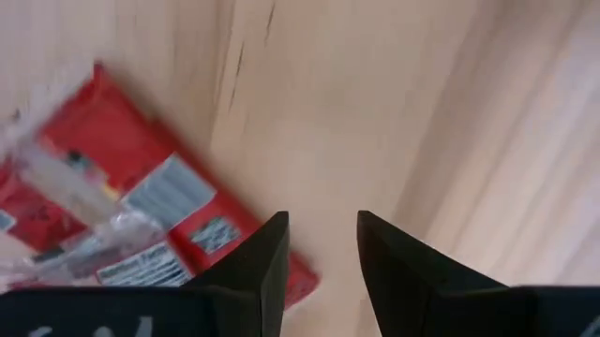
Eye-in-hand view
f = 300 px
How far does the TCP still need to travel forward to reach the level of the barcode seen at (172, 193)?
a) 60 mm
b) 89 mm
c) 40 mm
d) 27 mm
c
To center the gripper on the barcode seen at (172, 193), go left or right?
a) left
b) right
a
